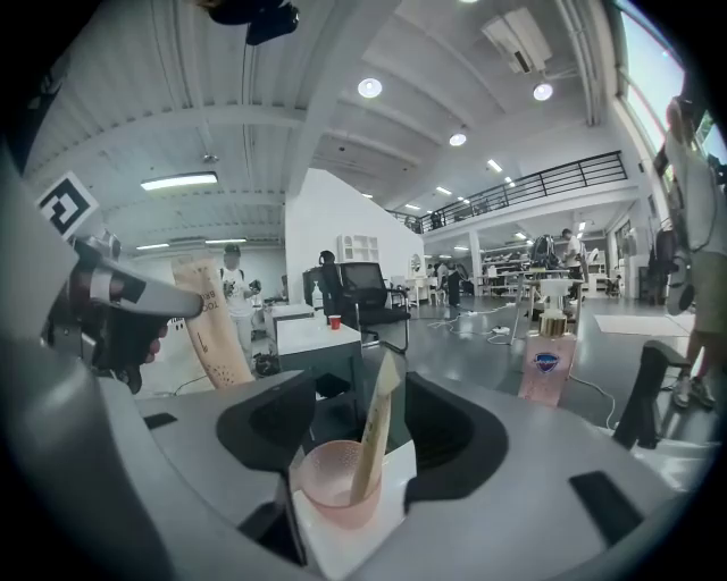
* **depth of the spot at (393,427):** 29in
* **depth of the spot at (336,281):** 73in
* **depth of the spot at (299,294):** 111in
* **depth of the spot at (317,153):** 195in
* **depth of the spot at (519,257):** 156in
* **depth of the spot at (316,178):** 137in
